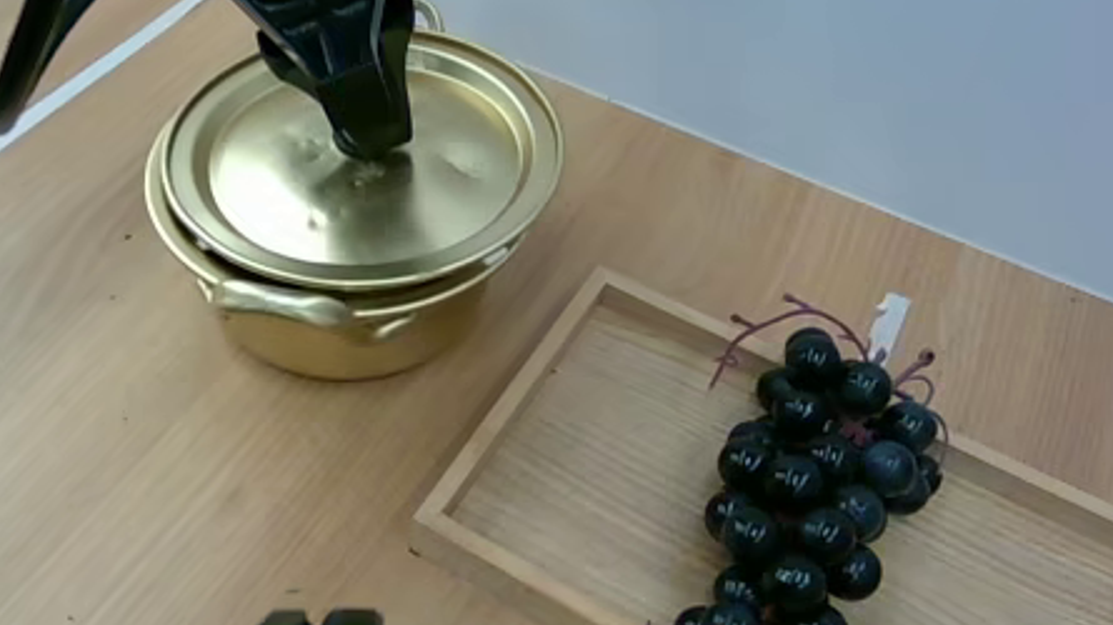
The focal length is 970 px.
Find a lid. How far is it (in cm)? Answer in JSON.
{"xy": [261, 183], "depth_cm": 39.5}
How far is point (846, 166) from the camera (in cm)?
51.3
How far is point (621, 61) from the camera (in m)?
0.542
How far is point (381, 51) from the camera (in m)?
0.324
